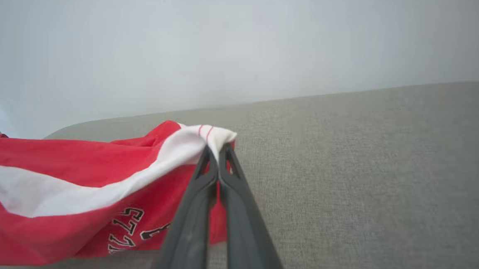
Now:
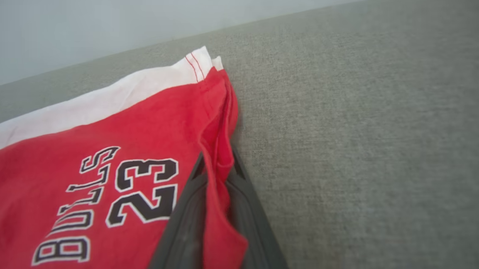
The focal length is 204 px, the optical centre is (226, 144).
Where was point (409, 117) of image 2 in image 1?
[339, 155]
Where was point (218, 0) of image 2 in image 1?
[260, 97]
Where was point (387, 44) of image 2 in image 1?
[341, 129]
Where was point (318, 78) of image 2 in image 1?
[306, 140]
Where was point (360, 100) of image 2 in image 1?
[322, 149]
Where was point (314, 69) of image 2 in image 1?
[305, 137]
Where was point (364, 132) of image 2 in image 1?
[320, 159]
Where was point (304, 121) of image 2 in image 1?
[297, 155]
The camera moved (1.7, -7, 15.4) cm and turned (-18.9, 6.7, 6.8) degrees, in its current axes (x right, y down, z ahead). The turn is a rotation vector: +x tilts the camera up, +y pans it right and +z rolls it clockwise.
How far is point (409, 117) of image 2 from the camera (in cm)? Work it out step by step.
In image 1: (339, 155)
Lens distortion: small
With the camera's turn undone = (339, 155) rotated by (18.9, -6.7, -6.8) degrees = (310, 75)
Parallax in x = 310 - 409 = -99 px
Pixels from centre = 310 - 226 = 84 px
Depth = (focal length * move right - pixels from centre * move ahead) / parallax = (204 * 1.7 - 84 * 15.4) / (-99) = (346.8 - 1293.6) / (-99) = -946.8 / (-99) = 9.6 cm
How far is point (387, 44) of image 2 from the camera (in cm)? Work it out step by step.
In image 1: (341, 129)
Lens distortion: too large to triangulate
Estimated depth ~ 12.9 cm
